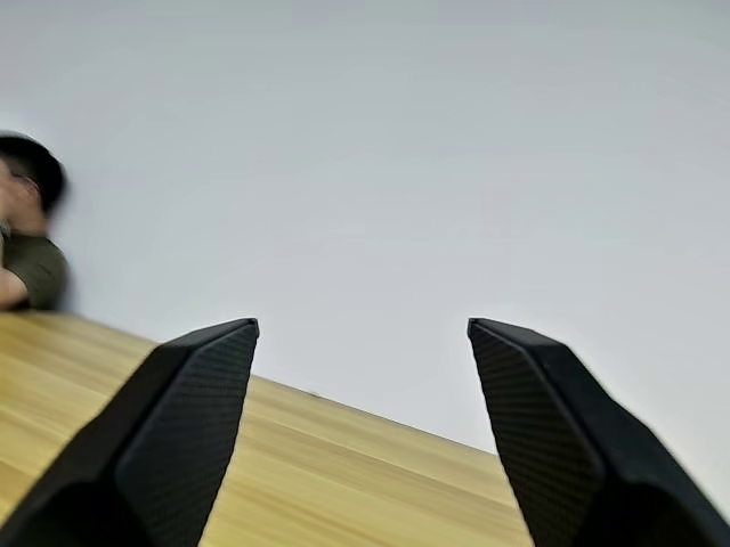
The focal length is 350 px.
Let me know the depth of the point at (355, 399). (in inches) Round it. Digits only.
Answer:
28
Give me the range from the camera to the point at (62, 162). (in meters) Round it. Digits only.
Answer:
0.88
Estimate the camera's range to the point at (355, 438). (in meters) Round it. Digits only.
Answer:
0.58
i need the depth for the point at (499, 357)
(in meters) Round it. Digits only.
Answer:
0.08
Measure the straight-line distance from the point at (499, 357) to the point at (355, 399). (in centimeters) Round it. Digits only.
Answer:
67
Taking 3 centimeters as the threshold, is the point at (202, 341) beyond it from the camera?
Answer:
Yes.
